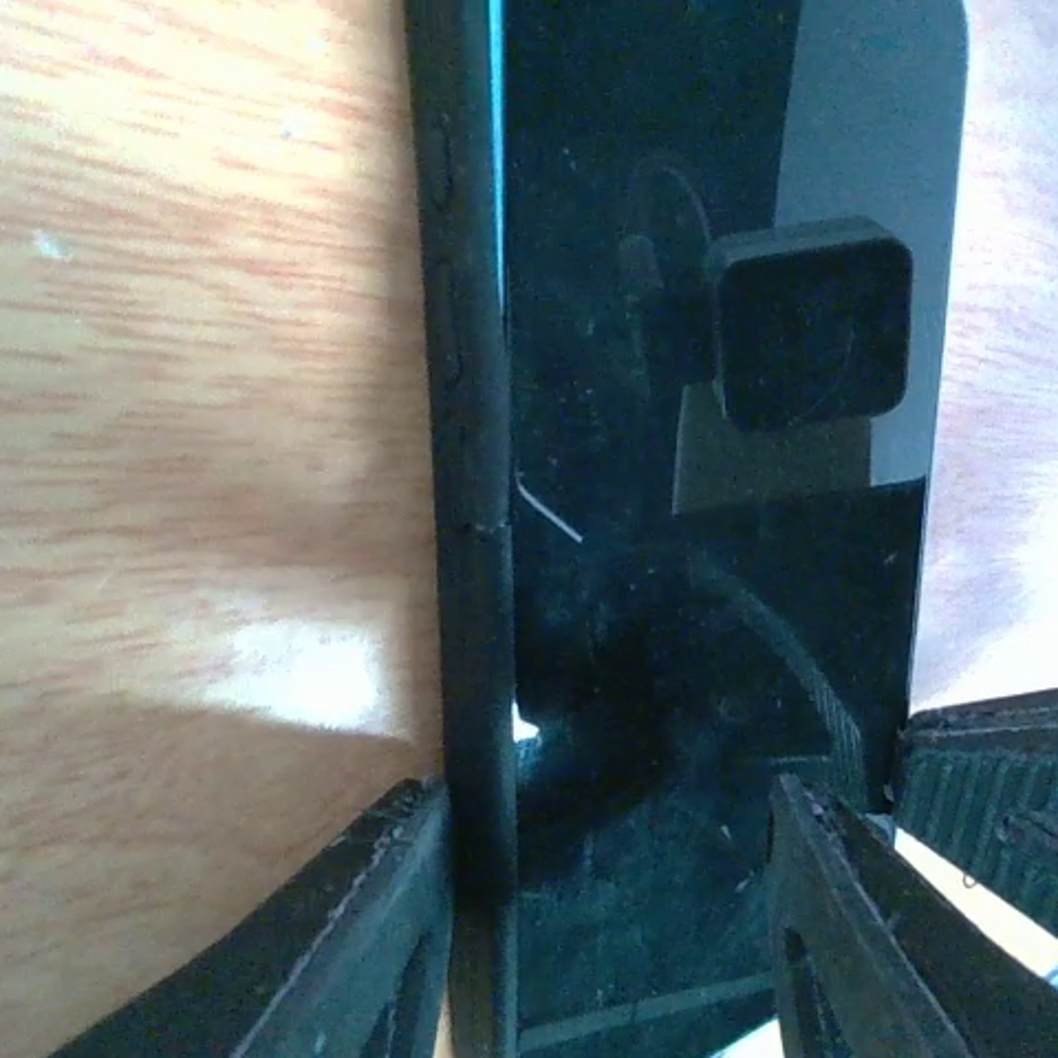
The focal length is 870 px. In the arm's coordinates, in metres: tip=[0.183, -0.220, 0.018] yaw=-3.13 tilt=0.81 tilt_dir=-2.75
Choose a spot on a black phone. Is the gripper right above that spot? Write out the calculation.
Black phone: at (688, 199)
Spot straight below the gripper: (567, 803)
Offset right in the picture ≈ 0.016 m
Offset up in the picture ≈ 0.069 m
Picture right, in the arm's axes = (cos(yaw), sin(yaw)) = (cos(-3.13), sin(-3.13)) = (-1.000, -0.012)
Picture up, in the arm's axes = (-sin(yaw), cos(yaw)) = (0.012, -1.000)
Move = offset right × picture right + offset up × picture up = 0.016 × (-1.000, -0.012) + 0.069 × (0.012, -1.000) = (-0.015, -0.069) m
New position = tip + move = (0.183, -0.220) + (-0.015, -0.069) = (0.168, -0.289) m
Distance to move = √((-0.015)² + (-0.069)²) = 0.071 m
Lined up (within 0.02 m)? 0.071 ≥ 0.02, so no
